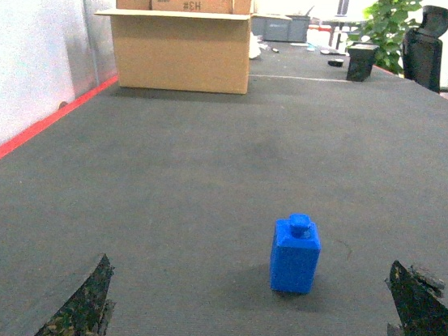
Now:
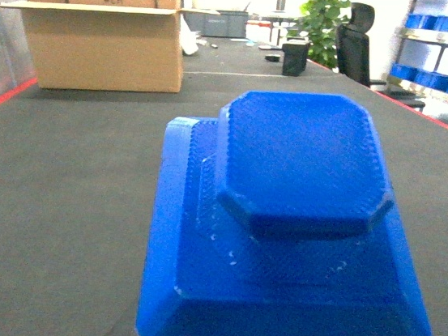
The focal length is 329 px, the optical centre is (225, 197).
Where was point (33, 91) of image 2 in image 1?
[114, 90]
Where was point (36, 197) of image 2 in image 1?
[129, 181]
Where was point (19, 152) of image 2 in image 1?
[109, 142]
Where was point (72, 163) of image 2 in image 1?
[156, 154]
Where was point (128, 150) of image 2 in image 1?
[204, 145]
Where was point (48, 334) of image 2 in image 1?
[153, 295]
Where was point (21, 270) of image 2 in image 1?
[124, 241]
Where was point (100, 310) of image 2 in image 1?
[194, 280]
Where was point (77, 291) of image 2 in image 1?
[173, 262]
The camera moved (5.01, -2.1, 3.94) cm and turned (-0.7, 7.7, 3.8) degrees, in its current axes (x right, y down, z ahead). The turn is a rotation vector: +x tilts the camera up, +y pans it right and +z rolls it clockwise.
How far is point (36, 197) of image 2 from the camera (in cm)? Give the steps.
In image 1: (129, 181)
Lens distortion: small
Without the rotation = (129, 181) rotated by (0.7, -7.7, -3.8) degrees = (78, 184)
Disparity in x = 78 - 36 = 42 px
Pixels from centre = 78 - 225 = -147 px
Depth = (focal length * move right - pixels from centre * move ahead) / disparity = (329 * 5.01 - (-147) * 3.94) / 42 = (1648.29 - (-579.18)) / 42 = 2227.47 / 42 = 53.0 cm
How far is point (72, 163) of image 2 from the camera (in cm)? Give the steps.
In image 1: (156, 154)
Lens distortion: small
Without the rotation = (156, 154) rotated by (0.7, -7.7, -3.8) degrees = (105, 155)
Disparity in x = 105 - 72 = 33 px
Pixels from centre = 105 - 225 = -120 px
Depth = (focal length * move right - pixels from centre * move ahead) / disparity = (329 * 5.01 - (-120) * 3.94) / 33 = (1648.29 - (-472.8)) / 33 = 2121.09 / 33 = 64.3 cm
